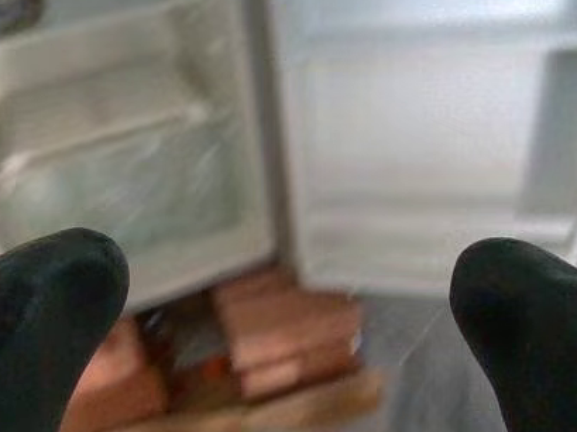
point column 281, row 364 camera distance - 0.900 meters.
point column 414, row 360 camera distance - 1.025 meters.
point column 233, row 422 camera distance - 0.895 meters.
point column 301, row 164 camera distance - 0.740 meters.
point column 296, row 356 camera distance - 0.902 meters.
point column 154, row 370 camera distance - 0.976 meters.
